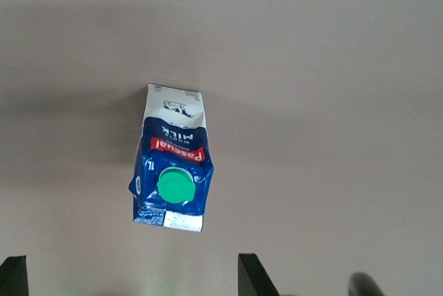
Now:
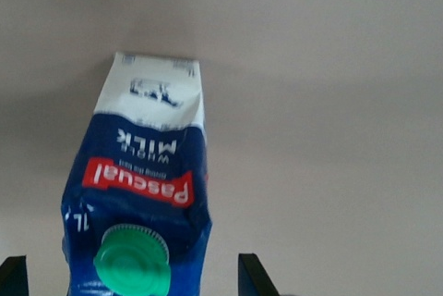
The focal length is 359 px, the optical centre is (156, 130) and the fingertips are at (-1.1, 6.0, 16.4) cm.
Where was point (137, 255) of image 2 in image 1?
[179, 180]
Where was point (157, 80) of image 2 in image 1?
[178, 102]
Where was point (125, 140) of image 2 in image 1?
[166, 131]
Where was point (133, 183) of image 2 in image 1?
[174, 150]
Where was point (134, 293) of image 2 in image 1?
[175, 200]
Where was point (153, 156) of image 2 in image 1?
[181, 140]
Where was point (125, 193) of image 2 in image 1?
[171, 154]
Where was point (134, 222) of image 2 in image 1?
[176, 167]
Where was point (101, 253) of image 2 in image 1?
[160, 180]
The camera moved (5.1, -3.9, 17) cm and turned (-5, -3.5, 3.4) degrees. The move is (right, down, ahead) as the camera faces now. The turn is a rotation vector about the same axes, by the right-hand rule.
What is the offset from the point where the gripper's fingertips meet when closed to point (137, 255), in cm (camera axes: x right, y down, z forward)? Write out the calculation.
In image 1: (179, 180)
Lens distortion: small
Without the rotation = (179, 180) rotated by (5, 3.5, -3.4) degrees = (203, 146)
Shift in y = 146 - 255 = -109 px
Pixels from centre = 146 - 130 = 16 px
Depth = (focal length * move down - pixels from centre * move ahead) / shift = (359 * (-3.9) - 16 * 17) / (-109) = (-1400.1 - 272) / (-109) = -1672.1 / (-109) = 15.3 cm
Right of the camera = (x - centre x) * depth / focal length = (137 - 156) * 15.3 / 359 = -0.8 cm
Down from the camera = (y - centre y) * depth / focal length = (255 - 130) * 15.3 / 359 = 5.3 cm
Offset = (right, down, depth) - fingertips = (-0.8, 5.3, 15.3) - (-1.1, 6.0, 16.4) = (0.3, -0.7, -1.1) cm
Between the fingers? yes
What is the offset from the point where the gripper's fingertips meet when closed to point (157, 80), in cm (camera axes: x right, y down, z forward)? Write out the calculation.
In image 1: (178, 102)
Lens distortion: small
Without the rotation = (178, 102) rotated by (5, 3.5, -3.4) degrees = (198, 68)
Shift in x = 198 - 157 = 41 px
Pixels from centre = 198 - 156 = 42 px
Depth = (focal length * move right - pixels from centre * move ahead) / shift = (359 * 5.1 - 42 * 17) / 41 = (1830.9 - 714) / 41 = 1116.9 / 41 = 27.2 cm
Right of the camera = (x - centre x) * depth / focal length = (157 - 156) * 27.2 / 359 = 0.1 cm
Down from the camera = (y - centre y) * depth / focal length = (80 - 130) * 27.2 / 359 = -3.8 cm
Offset = (right, down, depth) - fingertips = (0.1, -3.8, 27.2) - (-1.1, 6.0, 16.4) = (1.2, -9.8, 10.8) cm
Between the fingers? no
